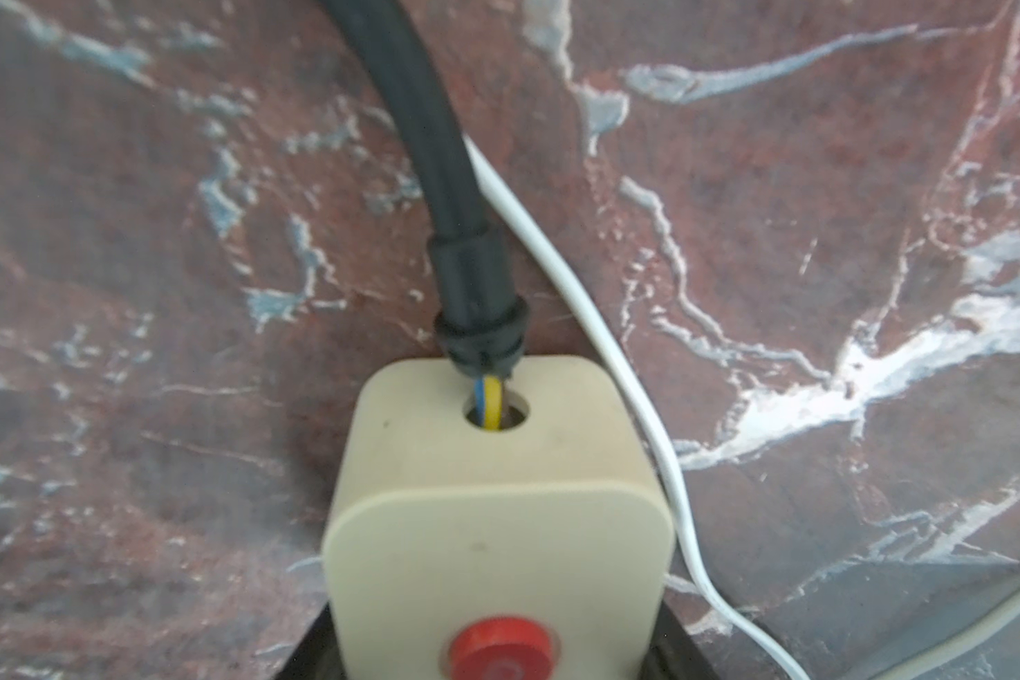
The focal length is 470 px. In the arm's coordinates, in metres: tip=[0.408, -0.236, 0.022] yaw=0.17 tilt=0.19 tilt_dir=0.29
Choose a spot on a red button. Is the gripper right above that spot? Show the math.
Red button: at (499, 656)
Spot straight below the gripper: (491, 585)
Gap right in the image ≈ -0.003 m
Gap up in the image ≈ 0.018 m (measured in the arm's xy plane; from this camera angle, the point appears below the landing spot)
Image right, in the arm's axes = (cos(yaw), sin(yaw)) = (cos(0.17), sin(0.17)) = (0.986, 0.169)
Image up, in the arm's axes = (-sin(yaw), cos(yaw)) = (-0.169, 0.986)
Move = gap right × image right + gap up × image up = -0.003 × (0.986, 0.169) + 0.018 × (-0.169, 0.986) = (-0.006, 0.017) m
Target = tip + move = (0.408, -0.236) + (-0.006, 0.017) = (0.402, -0.219) m
Length of the move = √((-0.006)² + 0.017²) = 0.018 m
Lined up (within 0.02 m)? 0.018 < 0.02, so yes
